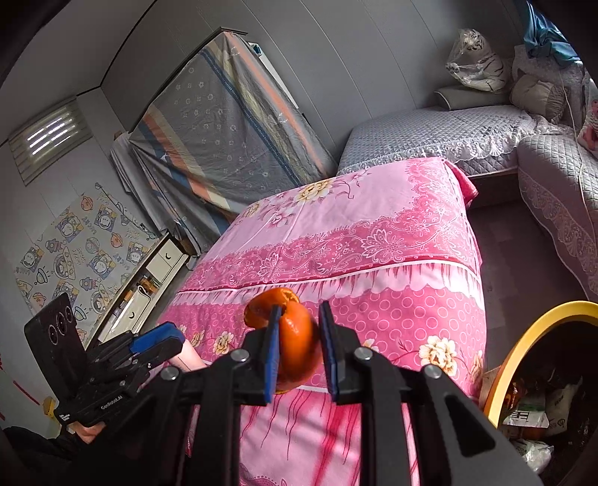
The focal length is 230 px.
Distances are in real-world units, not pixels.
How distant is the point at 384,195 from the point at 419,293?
26.6cm

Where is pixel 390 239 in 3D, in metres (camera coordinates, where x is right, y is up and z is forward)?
(0.150, 0.024, 0.357)

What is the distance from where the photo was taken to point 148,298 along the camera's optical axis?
2107mm

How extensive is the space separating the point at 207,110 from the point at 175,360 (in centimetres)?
174.7

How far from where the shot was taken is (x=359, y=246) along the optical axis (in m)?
0.390

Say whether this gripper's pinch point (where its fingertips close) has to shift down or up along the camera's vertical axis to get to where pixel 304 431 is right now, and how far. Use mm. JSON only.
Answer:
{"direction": "down", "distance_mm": 155}

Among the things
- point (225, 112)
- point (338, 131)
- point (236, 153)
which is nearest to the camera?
point (225, 112)

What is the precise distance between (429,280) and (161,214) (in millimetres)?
2725

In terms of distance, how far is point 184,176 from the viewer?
1.822 meters

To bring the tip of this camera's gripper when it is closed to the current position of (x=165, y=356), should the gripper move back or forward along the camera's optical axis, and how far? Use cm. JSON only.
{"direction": "forward", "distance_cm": 3.9}

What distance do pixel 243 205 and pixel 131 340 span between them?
5.892ft

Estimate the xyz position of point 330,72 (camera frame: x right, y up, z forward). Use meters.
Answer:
(0.253, 1.458, 1.398)

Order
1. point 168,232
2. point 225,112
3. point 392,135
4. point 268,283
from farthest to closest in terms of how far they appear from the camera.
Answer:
point 168,232 > point 225,112 > point 392,135 > point 268,283

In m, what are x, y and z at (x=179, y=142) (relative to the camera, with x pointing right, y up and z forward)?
(-1.011, 0.949, 1.597)

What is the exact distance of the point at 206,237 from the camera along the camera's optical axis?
7.624 feet

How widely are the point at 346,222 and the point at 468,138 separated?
2.775ft

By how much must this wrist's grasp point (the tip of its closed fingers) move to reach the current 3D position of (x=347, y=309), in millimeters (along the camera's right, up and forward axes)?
(66, -39, 176)

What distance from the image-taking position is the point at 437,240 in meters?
0.307

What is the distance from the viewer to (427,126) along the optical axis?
3.380 ft

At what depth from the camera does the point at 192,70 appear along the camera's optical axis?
3.701 ft

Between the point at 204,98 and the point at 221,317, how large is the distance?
161.9 centimetres

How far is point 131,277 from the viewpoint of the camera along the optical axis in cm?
197.0

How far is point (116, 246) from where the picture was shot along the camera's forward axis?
1956 millimetres

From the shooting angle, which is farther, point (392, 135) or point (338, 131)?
point (338, 131)

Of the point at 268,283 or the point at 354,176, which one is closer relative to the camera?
the point at 268,283

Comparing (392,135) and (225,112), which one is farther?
(225,112)

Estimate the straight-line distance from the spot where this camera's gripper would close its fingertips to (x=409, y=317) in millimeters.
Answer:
178
